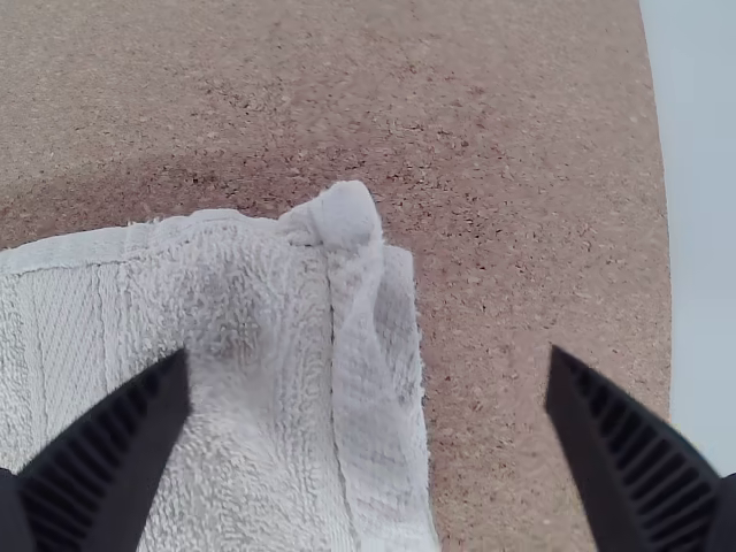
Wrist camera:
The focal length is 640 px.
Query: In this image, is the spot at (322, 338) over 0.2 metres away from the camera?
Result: No
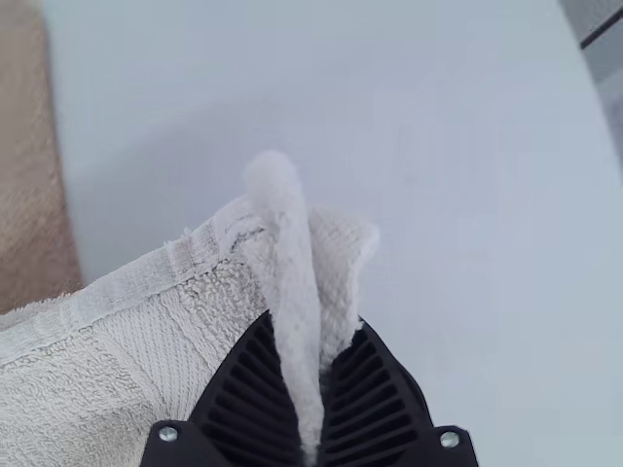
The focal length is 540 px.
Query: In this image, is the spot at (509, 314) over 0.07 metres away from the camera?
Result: Yes
